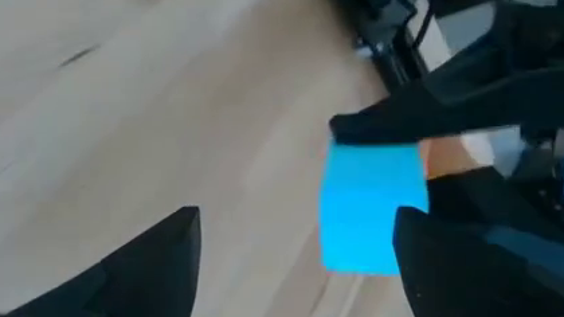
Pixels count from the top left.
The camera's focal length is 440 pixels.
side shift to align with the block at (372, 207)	2.7 centimetres to the right
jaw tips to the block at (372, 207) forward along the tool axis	2.1 centimetres
